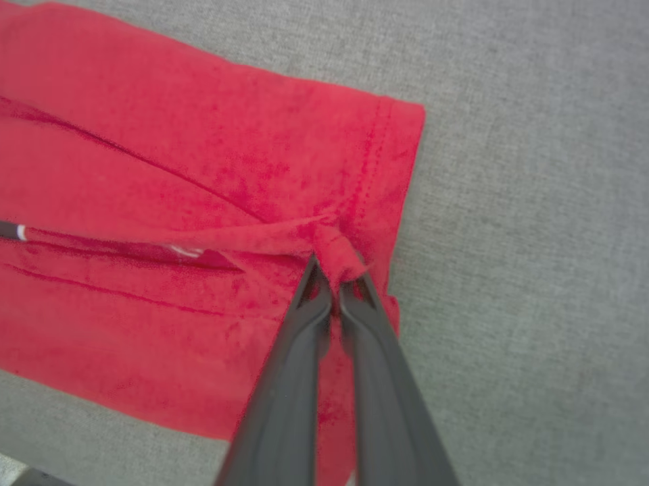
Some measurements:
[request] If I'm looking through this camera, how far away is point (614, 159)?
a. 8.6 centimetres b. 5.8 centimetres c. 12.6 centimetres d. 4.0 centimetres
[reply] c
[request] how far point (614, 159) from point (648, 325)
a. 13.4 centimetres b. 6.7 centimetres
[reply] b
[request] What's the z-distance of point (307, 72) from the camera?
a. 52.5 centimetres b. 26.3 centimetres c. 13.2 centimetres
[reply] c
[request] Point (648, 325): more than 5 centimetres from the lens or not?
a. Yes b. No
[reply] a
